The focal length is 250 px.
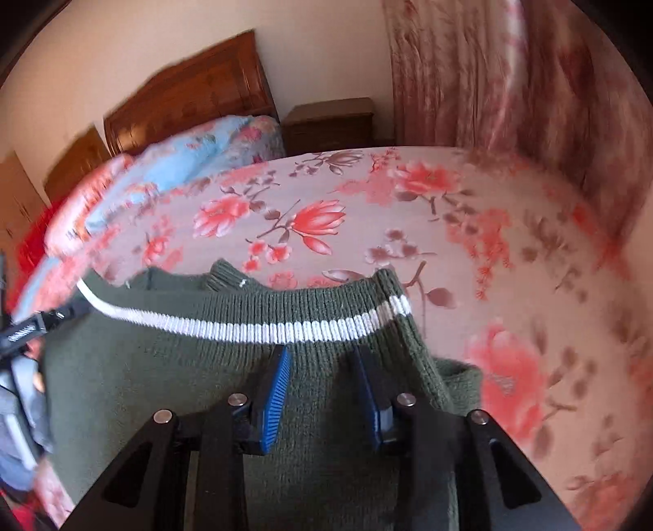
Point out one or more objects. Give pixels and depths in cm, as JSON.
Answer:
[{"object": "dark green knitted sweater", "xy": [163, 388], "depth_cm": 13.1}, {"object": "flowered bedsheet", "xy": [449, 225], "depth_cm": 18.9}, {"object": "dark nightstand", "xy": [331, 123], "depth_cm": 105.9}]

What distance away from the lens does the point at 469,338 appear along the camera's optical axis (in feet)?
0.44

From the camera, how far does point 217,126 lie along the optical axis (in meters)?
1.03

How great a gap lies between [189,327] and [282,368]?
8.8cm

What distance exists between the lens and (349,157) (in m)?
0.28

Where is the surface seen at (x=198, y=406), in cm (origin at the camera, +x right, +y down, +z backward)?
(-7.2, 7.2, -12.3)

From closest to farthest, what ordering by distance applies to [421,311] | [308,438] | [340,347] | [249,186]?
1. [308,438]
2. [340,347]
3. [421,311]
4. [249,186]

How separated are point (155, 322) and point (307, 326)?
123 millimetres

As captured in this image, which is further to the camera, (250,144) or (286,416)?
(250,144)

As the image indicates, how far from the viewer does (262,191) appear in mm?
271

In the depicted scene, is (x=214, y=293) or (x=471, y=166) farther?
(x=471, y=166)

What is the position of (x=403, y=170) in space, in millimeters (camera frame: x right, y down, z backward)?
(90, -128, -248)

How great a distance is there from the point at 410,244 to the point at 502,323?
0.300ft

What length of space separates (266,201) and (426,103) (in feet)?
2.35

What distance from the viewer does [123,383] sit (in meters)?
0.13

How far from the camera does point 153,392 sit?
0.427 feet

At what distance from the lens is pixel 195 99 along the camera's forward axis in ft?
3.65

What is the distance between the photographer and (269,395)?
0.267 feet
